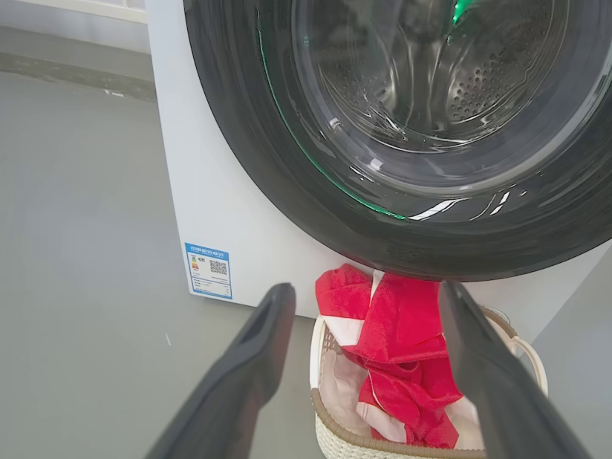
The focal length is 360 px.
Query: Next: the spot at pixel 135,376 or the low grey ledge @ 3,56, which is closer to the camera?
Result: The spot at pixel 135,376
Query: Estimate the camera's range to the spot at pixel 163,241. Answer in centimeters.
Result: About 81.9 cm
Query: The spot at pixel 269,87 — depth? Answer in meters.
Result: About 0.405 m
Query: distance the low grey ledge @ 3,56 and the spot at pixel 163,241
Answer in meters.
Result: About 1.113 m
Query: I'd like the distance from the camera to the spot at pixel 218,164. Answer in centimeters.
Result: About 50.1 cm
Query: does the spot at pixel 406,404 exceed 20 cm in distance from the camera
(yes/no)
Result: Yes
